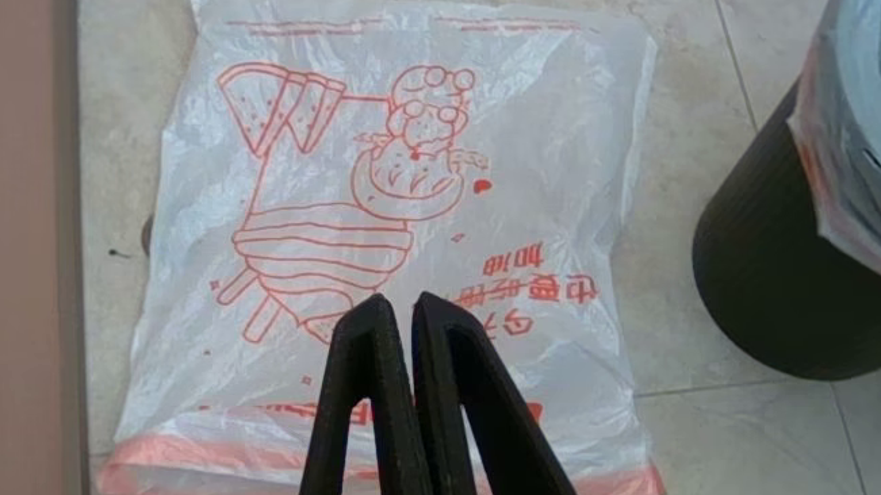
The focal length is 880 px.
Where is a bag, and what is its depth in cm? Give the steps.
Location: (401, 137)
Opposite edges: (151, 252), (611, 279)
Apparent size = √((611 − 151)² + (279 − 252)²) = 461 px
True size ≈ 35.6 cm
Depth = focal length × true size / apparent size = 880 × 35.6 / 461 = 68.0 cm
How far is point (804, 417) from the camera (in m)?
0.71
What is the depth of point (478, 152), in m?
0.72
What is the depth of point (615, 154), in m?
0.70
